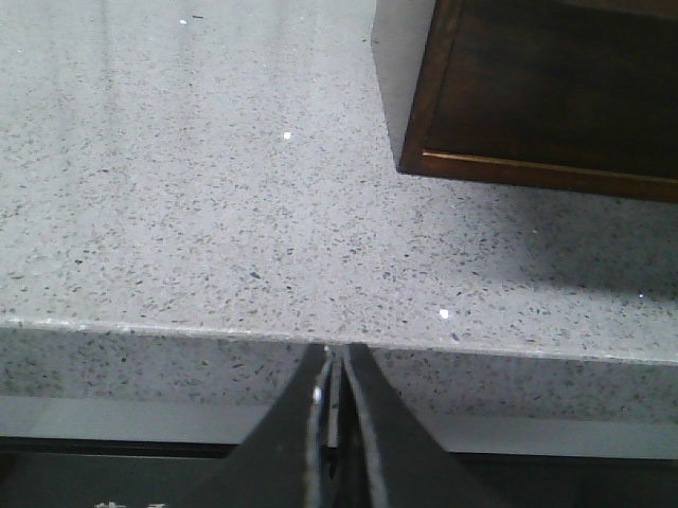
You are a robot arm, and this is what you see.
The distance between the camera and the spot at pixel x=423, y=192 comes out to 11in.
The spot at pixel x=557, y=382 is at a depth of 8in.
The spot at pixel x=677, y=24 is at a depth of 10in.
Seen from the camera, the spot at pixel x=243, y=139 lies further off than the spot at pixel x=457, y=66 by about 2in.
In the real scene, the spot at pixel x=423, y=192 and the spot at pixel x=206, y=401 are separated by 6in, point to point.
The camera sees the spot at pixel x=206, y=401 at a depth of 8in.
In the real scene, the spot at pixel x=457, y=66 and the spot at pixel x=243, y=139 are separated by 5in, point to point.
From where the picture was taken, the spot at pixel x=525, y=32 is about 10in away.
